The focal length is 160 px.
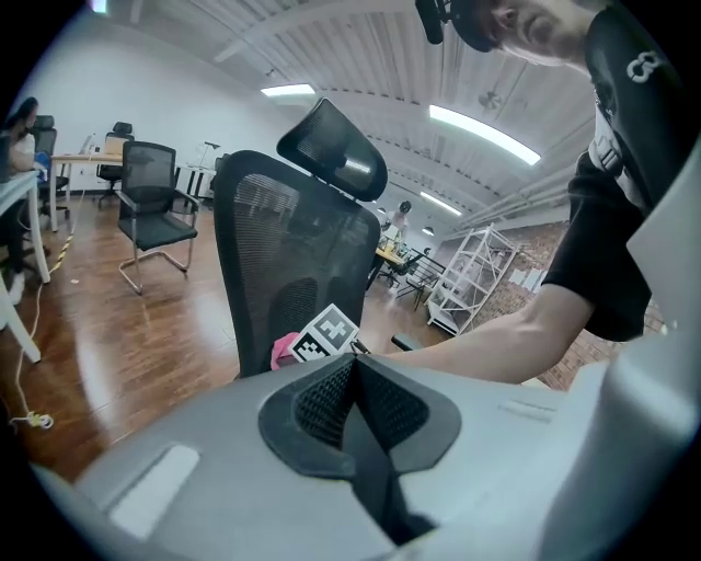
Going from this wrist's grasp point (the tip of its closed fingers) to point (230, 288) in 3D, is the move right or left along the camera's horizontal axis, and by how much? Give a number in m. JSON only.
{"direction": "left", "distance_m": 0.211}

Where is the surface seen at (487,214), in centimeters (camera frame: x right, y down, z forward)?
(299.8, -138.1, 287.7)

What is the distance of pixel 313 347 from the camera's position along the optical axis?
0.225 m

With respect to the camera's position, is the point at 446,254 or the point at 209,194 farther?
the point at 446,254

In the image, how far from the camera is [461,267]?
294.7 cm

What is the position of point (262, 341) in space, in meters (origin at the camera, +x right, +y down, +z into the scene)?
(-0.184, 0.134, 0.309)

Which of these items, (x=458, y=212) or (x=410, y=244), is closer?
(x=458, y=212)

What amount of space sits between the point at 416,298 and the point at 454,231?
8.809ft

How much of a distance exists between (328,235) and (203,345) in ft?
3.509

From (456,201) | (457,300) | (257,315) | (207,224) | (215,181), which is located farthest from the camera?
(456,201)

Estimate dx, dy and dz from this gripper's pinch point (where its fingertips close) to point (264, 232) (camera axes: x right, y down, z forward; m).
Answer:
(-0.168, -0.136, 0.173)

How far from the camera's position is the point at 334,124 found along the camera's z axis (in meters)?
0.280

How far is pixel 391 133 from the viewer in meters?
2.669

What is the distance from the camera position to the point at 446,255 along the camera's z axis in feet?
13.656

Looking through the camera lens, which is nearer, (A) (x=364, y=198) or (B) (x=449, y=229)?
(A) (x=364, y=198)

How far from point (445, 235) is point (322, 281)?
198.20 inches

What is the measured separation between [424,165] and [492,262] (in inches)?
96.77

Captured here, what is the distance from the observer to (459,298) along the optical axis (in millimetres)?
2736

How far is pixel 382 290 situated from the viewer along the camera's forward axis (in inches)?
116.56

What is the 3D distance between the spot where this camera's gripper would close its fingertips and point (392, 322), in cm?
217.5

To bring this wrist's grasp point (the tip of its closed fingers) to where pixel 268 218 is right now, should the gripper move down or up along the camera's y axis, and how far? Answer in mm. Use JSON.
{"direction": "up", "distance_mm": 164}

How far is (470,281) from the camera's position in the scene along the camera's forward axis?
2.324 metres

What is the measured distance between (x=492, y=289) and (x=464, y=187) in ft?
7.464

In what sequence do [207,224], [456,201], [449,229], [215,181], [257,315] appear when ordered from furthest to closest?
1. [449,229]
2. [456,201]
3. [207,224]
4. [257,315]
5. [215,181]

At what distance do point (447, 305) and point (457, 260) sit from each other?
1057 millimetres

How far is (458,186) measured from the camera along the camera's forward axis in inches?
115.09

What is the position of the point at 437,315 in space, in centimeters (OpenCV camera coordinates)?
(149.8, 65.0, 262.6)
